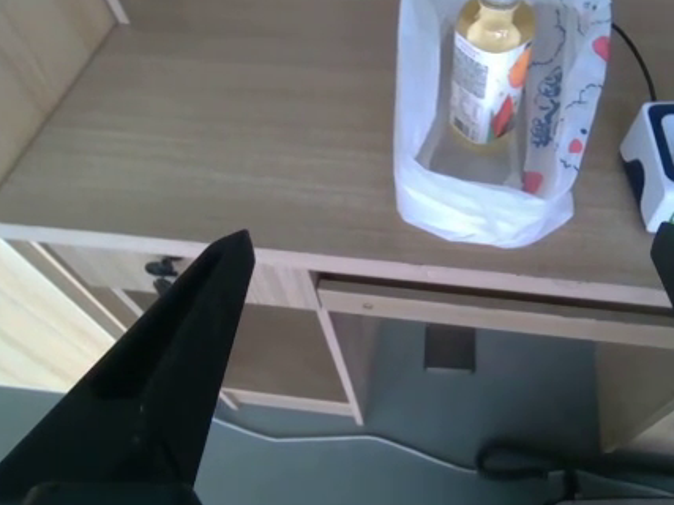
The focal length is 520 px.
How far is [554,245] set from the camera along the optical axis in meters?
0.44

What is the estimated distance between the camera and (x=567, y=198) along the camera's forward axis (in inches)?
15.99

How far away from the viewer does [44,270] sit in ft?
2.06

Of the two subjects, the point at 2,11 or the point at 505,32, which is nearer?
the point at 505,32

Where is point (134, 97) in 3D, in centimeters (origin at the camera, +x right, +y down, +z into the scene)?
(-21.9, -17.0, 60.8)

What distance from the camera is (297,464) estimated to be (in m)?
1.03

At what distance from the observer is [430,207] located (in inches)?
16.02

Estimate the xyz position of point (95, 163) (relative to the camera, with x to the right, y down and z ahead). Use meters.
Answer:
(-0.238, -0.088, 0.555)

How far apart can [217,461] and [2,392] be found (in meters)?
0.51

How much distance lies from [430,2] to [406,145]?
16.7cm

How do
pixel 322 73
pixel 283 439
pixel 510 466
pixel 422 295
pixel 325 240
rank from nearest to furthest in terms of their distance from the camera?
pixel 325 240 → pixel 422 295 → pixel 322 73 → pixel 510 466 → pixel 283 439

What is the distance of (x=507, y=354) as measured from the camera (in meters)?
1.09

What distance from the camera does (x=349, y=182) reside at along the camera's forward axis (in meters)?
0.51

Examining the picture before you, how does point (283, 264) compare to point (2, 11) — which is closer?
point (283, 264)

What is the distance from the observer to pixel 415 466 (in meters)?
1.00

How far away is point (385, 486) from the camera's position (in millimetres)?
984

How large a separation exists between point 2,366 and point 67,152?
2.153 feet

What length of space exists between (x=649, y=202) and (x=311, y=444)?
2.692 feet

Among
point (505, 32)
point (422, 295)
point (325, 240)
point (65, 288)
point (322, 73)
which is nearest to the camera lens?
point (505, 32)

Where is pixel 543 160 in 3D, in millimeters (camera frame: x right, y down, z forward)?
(177, -79, 430)

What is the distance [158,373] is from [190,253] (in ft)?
1.38

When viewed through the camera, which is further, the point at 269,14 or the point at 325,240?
the point at 269,14

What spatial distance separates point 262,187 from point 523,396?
783mm
